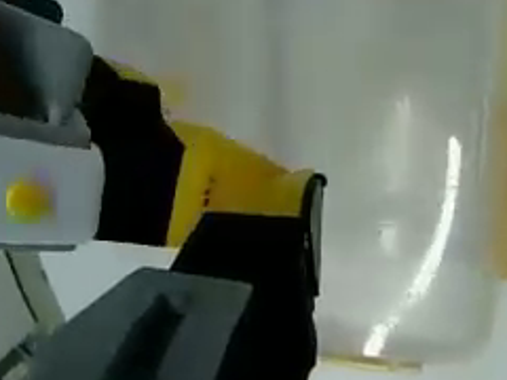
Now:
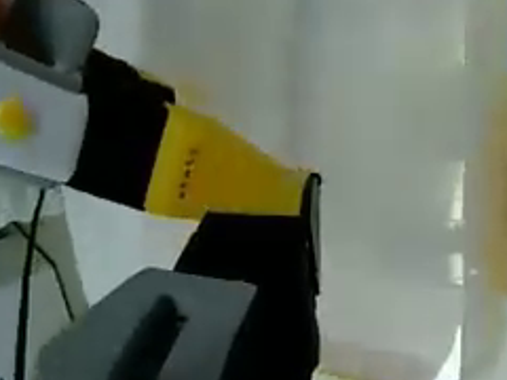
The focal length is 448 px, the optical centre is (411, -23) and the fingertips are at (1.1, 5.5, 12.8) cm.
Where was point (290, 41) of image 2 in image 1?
[276, 33]
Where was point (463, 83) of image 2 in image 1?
[467, 85]
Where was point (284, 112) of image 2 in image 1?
[267, 105]
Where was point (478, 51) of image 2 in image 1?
[485, 55]
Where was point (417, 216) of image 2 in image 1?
[412, 205]
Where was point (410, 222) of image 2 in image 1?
[406, 211]
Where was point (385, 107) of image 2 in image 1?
[382, 100]
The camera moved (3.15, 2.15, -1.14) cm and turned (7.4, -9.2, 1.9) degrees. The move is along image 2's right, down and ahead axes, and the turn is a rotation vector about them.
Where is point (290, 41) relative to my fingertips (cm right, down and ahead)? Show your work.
In image 1: (276, 33)
Lens distortion: small
With the camera's turn undone = (276, 33) rotated by (-7.4, 9.2, -1.9) degrees = (352, 93)
Shift in x = 352 - 290 = 62 px
Pixels from centre = 352 - 411 = -59 px
Depth = (focal length * move right - pixels from centre * move ahead) / shift = (448 * 3.15 - (-59) * (-1.14)) / 62 = (1411.2 - 67.26) / 62 = 1343.94 / 62 = 21.7 cm
Right of the camera ≈ -6.0 cm
Down from the camera ≈ 3.2 cm
From the fingertips = (right, down, depth) - fingertips = (-6.0, 3.2, 21.7) - (1.1, 5.5, 12.8) = (-7.1, -2.3, 8.9) cm
If I closed now, would that point be between the fingertips? no
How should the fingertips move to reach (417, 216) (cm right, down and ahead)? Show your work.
In image 1: (412, 205)
Lens distortion: large, but it mostly cancels out here
With the camera's turn undone = (412, 205) rotated by (-7.4, 9.2, -1.9) degrees = (497, 286)
Shift in x = 497 - 417 = 80 px
Pixels from centre = 497 - 411 = 86 px
Depth = (focal length * move right - pixels from centre * move ahead) / shift = (448 * 3.15 - 86 * (-1.14)) / 80 = (1411.2 - (-98.04)) / 80 = 1509.24 / 80 = 18.9 cm
Right of the camera ≈ 0.3 cm
Down from the camera ≈ 11.3 cm
From the fingertips = (right, down, depth) - fingertips = (0.3, 11.3, 18.9) - (1.1, 5.5, 12.8) = (-0.8, 5.8, 6.1) cm
If I closed now, would that point be between the fingertips? no
